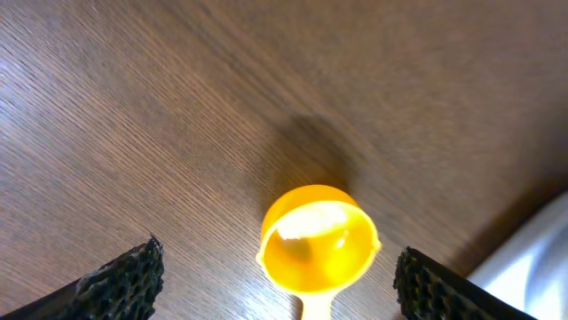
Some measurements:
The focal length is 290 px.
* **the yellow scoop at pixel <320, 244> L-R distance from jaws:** Right by 2.4 centimetres.
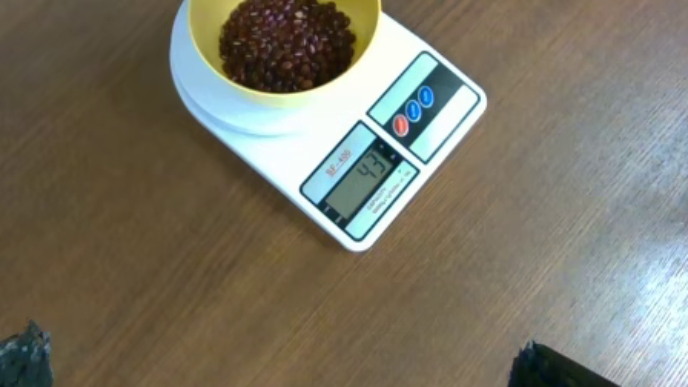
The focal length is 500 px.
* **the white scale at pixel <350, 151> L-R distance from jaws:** Right by 4.4 centimetres.
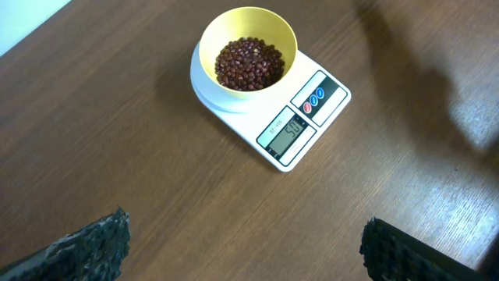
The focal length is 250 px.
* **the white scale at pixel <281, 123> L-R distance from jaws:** Right by 4.4 centimetres.
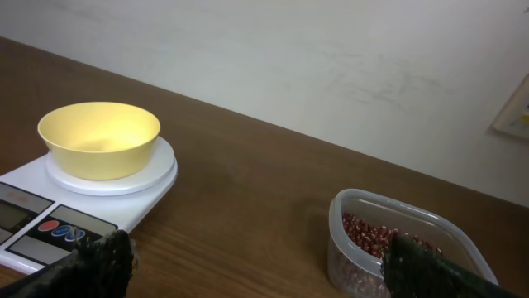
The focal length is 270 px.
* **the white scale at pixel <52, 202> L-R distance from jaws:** Left by 21.5 centimetres.
